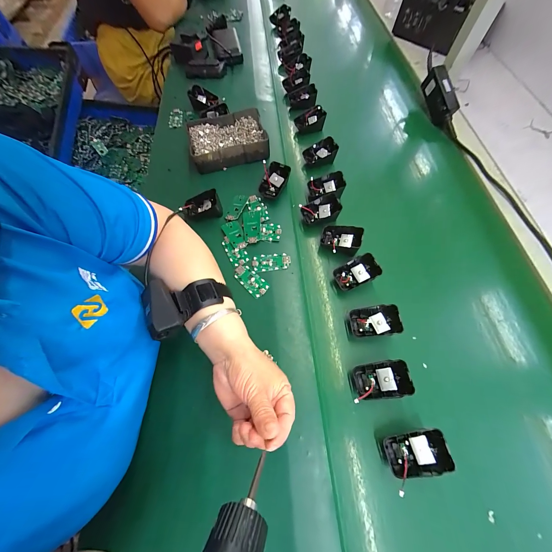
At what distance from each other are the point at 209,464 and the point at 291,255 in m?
0.320

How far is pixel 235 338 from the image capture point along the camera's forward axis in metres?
0.273

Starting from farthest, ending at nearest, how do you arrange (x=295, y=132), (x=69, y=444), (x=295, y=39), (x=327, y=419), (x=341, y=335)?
(x=295, y=39) > (x=295, y=132) > (x=341, y=335) > (x=327, y=419) > (x=69, y=444)

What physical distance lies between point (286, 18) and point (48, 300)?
3.147ft

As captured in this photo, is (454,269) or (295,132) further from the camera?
(454,269)

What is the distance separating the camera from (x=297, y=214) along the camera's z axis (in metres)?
0.487

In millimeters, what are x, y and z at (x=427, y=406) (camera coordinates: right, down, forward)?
(208, 179, 336)

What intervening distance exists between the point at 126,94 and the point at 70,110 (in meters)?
0.302

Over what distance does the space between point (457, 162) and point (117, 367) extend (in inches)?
29.81

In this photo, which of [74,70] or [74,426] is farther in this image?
[74,70]

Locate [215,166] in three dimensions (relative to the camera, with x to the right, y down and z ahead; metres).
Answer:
(-0.126, -0.229, 0.514)

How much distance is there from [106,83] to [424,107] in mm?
1133

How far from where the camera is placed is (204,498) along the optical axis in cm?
28.4

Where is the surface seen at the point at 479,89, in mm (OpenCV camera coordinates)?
(521, -476, 627)

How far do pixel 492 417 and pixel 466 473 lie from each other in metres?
0.079

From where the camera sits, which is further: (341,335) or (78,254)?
(341,335)

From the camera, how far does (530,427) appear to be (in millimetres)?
317

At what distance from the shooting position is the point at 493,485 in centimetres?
29.7

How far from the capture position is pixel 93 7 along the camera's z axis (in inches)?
32.39

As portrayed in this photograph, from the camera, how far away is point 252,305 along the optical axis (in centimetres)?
39.3

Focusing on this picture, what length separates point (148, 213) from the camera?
298 mm

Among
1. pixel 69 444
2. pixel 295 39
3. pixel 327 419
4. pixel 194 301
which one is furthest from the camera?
pixel 295 39

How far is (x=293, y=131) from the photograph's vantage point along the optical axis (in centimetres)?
57.7
